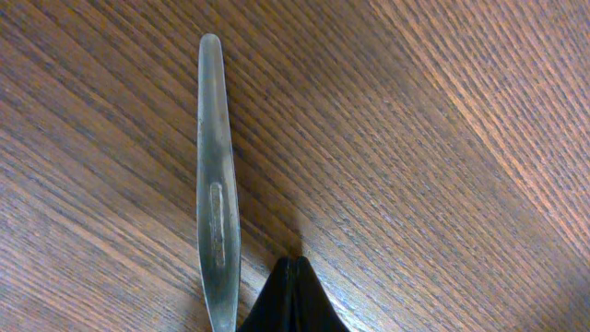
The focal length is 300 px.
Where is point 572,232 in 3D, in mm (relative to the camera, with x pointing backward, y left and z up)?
(-113, -106, -25)

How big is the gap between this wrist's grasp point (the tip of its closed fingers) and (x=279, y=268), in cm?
1.4

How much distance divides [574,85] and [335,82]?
0.084 metres

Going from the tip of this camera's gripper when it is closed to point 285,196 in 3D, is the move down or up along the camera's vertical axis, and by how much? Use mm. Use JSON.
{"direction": "up", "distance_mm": 24}

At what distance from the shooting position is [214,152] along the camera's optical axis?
8.5 cm

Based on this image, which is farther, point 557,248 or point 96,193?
point 557,248

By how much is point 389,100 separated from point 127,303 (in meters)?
0.103

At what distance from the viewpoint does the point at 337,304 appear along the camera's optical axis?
0.339 feet

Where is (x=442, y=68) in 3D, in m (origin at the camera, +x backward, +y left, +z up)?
(-0.092, -0.045, 0.030)

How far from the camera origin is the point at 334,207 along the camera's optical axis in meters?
0.096

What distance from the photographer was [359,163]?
95 millimetres

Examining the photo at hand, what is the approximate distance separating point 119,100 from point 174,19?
0.086 feet

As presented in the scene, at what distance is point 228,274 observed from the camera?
3.62 inches

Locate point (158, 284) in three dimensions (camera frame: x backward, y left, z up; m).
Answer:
(-0.092, 0.043, -0.037)

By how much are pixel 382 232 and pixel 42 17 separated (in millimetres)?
113

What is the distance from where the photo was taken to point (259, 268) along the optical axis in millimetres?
96

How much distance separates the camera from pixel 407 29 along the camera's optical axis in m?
0.088

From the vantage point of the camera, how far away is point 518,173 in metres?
0.104

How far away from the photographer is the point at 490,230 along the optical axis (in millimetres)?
107

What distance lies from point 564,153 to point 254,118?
0.360 feet

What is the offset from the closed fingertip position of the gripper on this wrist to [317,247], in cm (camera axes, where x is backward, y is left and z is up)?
(-0.3, -0.8, 0.7)

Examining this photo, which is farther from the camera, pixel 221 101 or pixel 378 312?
pixel 378 312

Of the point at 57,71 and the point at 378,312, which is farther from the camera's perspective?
the point at 378,312

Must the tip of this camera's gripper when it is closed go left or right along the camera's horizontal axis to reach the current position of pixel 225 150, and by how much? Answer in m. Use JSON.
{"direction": "left", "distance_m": 0.019}
